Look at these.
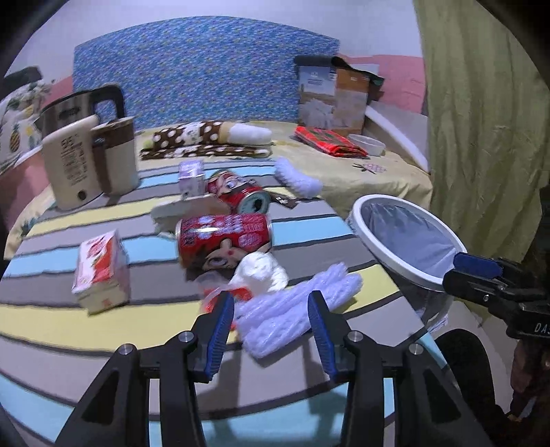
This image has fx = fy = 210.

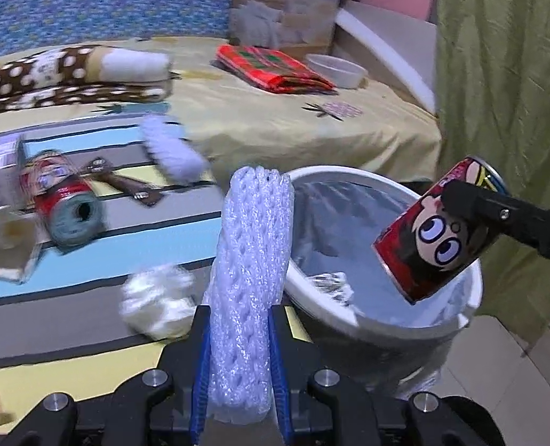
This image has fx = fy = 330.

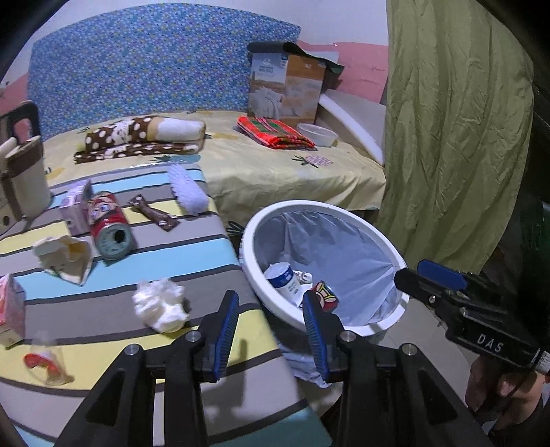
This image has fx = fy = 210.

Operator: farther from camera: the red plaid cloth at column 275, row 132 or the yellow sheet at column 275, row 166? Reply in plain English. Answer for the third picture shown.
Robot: Of the red plaid cloth at column 275, row 132 and the yellow sheet at column 275, row 166, the one with the larger depth is the red plaid cloth.
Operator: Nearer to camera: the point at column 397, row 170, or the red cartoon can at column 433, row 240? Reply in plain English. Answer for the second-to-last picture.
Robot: Weighing the point at column 397, row 170 against the red cartoon can at column 433, row 240 for camera distance, the nearer is the red cartoon can at column 433, row 240.
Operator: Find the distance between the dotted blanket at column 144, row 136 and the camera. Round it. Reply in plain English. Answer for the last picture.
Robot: The z-distance from the camera to the dotted blanket at column 144, row 136 is 55 cm.
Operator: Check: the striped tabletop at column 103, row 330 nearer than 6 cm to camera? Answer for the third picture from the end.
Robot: No
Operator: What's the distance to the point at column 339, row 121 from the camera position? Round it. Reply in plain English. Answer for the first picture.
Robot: Seen from the camera, the point at column 339, row 121 lies at a depth of 112 cm.
